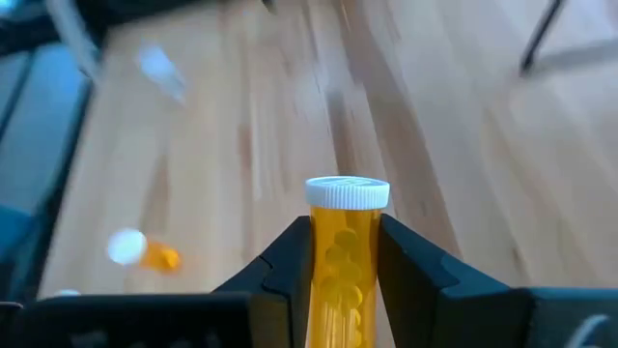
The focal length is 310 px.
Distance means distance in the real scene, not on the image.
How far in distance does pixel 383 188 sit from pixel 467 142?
239 mm

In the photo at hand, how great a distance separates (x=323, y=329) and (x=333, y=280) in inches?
0.60

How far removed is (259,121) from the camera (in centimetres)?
35.5

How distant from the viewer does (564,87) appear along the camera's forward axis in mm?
303

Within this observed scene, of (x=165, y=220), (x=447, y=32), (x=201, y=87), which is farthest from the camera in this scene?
(x=201, y=87)

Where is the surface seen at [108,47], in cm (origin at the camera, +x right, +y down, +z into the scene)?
(-31.6, -19.4, 47.2)

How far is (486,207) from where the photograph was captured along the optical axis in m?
0.267

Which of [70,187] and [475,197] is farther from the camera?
[70,187]

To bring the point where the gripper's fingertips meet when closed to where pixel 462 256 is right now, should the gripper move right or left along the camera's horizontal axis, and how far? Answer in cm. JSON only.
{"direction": "right", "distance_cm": 10.9}

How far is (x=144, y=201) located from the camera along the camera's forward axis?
335mm

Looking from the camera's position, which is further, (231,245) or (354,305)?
(231,245)

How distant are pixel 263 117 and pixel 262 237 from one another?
139mm

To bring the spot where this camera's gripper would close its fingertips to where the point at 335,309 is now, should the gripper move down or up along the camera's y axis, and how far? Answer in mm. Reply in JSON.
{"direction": "down", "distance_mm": 22}

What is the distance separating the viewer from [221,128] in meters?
0.361

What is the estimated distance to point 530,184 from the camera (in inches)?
10.59

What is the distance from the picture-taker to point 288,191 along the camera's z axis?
1.012ft

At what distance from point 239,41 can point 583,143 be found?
402mm

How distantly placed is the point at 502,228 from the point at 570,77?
0.178 meters

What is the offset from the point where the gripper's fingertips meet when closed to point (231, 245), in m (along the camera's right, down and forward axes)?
(-0.090, 0.048, 0.186)

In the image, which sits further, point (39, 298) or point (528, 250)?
point (39, 298)

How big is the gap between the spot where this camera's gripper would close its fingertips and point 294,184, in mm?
205

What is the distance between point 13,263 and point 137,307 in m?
0.391

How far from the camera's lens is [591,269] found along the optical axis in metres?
0.233

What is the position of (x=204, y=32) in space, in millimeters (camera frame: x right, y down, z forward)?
(-159, -204, 445)

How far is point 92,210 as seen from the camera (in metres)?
0.342

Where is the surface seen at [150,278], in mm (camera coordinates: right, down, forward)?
(-157, 98, 295)

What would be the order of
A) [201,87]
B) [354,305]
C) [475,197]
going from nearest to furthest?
[354,305] → [475,197] → [201,87]
